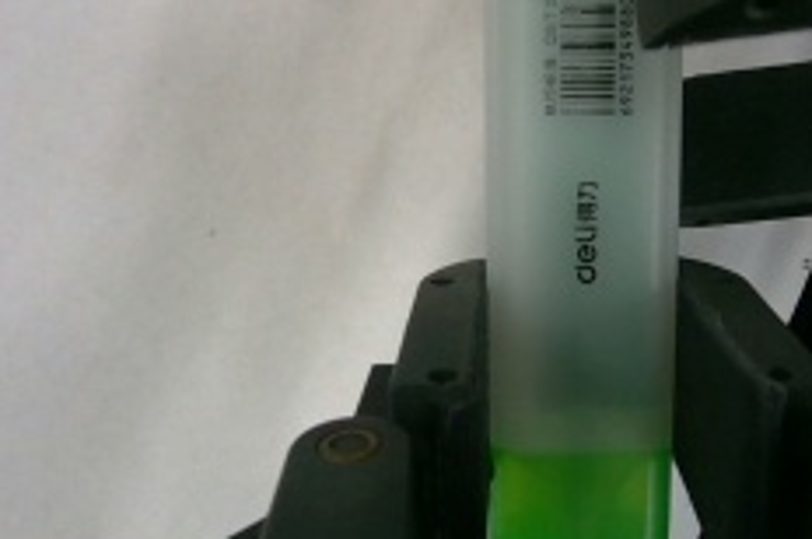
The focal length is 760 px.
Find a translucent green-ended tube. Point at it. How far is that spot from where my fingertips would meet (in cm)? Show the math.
Where the fingertips would meet: pixel (583, 313), depth ≈ 11.2 cm
Translucent green-ended tube: pixel (582, 92), depth ≈ 7.9 cm
Forward = object depth - fingertip depth = 7.9 - 11.2 = -3.3 cm
Right of the fingertips ≈ -0.3 cm
Down from the fingertips ≈ -2.5 cm
Straight-line distance = √(forward² + right² + down²) = √((-3.3)² + (-0.3)² + (-2.5)²) = 4.2 cm
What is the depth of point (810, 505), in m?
0.07
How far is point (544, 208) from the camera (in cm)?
8.1
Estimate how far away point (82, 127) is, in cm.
16.0
